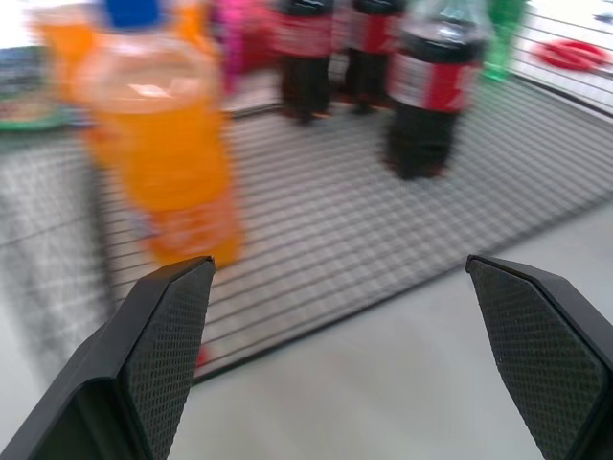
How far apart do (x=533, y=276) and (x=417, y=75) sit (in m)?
0.21

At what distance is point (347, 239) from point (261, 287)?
0.07 m

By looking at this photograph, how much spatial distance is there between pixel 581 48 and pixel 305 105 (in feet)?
1.39

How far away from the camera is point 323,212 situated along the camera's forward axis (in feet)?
0.94

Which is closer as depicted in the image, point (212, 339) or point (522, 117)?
point (212, 339)

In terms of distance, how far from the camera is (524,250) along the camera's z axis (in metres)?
0.26

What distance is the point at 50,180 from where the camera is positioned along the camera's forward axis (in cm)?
31.0

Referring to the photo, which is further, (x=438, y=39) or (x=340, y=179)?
(x=340, y=179)

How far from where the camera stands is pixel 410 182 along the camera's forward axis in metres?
0.31

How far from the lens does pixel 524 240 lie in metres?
0.26

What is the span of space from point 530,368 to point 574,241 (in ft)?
0.77

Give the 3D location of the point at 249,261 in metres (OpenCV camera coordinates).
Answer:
(-0.038, 0.020, 0.253)

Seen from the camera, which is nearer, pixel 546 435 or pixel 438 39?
pixel 546 435

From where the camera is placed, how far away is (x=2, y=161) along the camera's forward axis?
0.33 meters

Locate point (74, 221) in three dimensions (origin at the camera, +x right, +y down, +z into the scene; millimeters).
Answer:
(-170, -7, 274)

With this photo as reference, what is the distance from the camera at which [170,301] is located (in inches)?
2.93

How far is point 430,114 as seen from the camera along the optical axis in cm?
26.4
